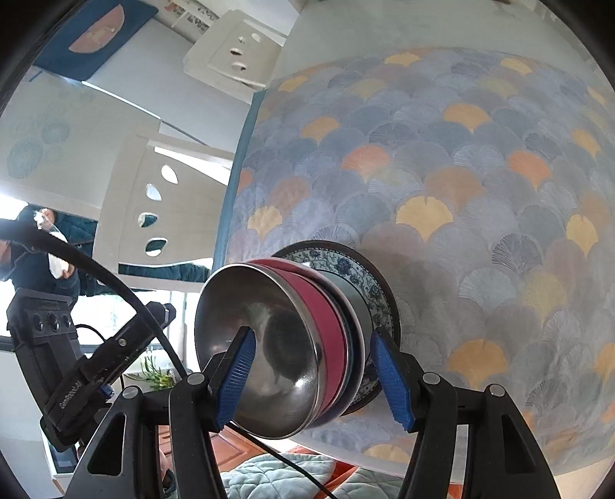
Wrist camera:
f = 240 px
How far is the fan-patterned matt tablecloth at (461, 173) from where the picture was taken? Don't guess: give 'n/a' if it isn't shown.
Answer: 7.4 in
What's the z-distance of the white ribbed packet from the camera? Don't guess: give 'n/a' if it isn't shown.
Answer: n/a
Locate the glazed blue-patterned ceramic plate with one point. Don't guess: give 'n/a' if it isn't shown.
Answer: (346, 269)
